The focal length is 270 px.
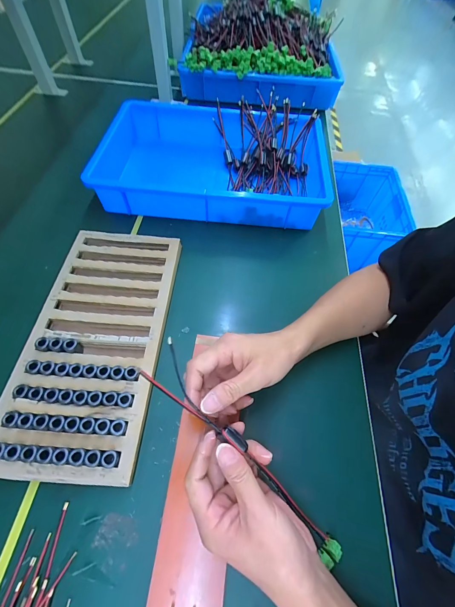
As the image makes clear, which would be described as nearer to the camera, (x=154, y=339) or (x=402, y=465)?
(x=402, y=465)

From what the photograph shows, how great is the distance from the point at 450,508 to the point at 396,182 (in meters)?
1.128

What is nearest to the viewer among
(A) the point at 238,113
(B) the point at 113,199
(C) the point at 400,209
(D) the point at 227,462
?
(D) the point at 227,462

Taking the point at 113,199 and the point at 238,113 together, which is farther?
the point at 238,113

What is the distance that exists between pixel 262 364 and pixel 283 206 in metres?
0.294

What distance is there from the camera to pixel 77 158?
2.531ft

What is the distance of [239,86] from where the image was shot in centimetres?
65.1

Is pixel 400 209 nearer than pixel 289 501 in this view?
No

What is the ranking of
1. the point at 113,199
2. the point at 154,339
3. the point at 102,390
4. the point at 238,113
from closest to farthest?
the point at 102,390
the point at 154,339
the point at 113,199
the point at 238,113

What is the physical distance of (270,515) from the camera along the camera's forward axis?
0.235 metres

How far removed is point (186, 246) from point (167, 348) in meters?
0.189

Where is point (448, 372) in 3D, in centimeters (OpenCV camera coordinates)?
(20.2, 6.3, 25.1)

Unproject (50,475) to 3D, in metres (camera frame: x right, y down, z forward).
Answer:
(-0.192, 0.186, 0.298)

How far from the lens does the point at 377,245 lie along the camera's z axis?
3.174ft

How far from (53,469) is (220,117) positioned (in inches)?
25.66

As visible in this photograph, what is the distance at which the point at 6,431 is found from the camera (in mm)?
313

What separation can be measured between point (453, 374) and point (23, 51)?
101.6 cm

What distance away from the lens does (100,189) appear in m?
0.464

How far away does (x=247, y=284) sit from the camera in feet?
1.523

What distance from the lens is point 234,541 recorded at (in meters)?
0.228

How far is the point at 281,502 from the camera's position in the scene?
0.281m

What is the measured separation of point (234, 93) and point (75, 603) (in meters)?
0.911

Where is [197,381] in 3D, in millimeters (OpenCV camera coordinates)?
(-30, 79, 279)
